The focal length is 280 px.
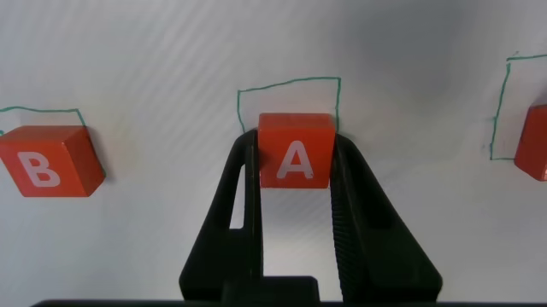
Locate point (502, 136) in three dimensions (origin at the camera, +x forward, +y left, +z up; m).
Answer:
(0.121, -0.104, 0.007)

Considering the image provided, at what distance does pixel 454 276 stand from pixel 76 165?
21.4 cm

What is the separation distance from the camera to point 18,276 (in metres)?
0.173

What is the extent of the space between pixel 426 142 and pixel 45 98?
0.546ft

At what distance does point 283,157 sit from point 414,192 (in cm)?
7.4

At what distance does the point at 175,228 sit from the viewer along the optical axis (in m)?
0.150

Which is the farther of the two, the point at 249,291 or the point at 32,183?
the point at 32,183

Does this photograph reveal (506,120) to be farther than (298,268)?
No

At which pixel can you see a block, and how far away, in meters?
[296,150], 0.108 meters

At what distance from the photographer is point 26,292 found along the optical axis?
0.180 m

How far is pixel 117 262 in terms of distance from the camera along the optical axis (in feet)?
0.541

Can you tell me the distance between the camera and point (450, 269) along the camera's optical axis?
16.4 cm

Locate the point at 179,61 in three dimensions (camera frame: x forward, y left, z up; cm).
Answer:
(10.7, 3.5, 3.5)

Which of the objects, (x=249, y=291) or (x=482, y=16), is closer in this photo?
(x=249, y=291)

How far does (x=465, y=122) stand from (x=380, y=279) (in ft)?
0.296

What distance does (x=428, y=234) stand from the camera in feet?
0.493

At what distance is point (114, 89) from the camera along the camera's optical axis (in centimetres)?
11.3

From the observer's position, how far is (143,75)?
110 millimetres
